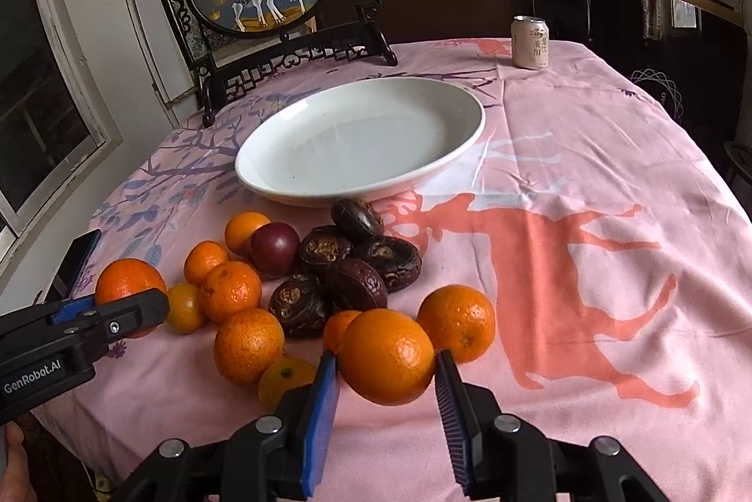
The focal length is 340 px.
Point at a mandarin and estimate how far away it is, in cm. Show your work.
Pixel: (386, 356)
Edges: (343, 335), (430, 379)
Size in the image = √((430 − 343)² + (379 − 335)²) = 97 px
Real size ≈ 3.4 cm
Depth = focal length × real size ÷ size in the image = 340 × 3.4 ÷ 97 = 11.9 cm
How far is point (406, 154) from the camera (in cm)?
30.9
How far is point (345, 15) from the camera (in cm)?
106.1
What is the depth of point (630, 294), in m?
0.174
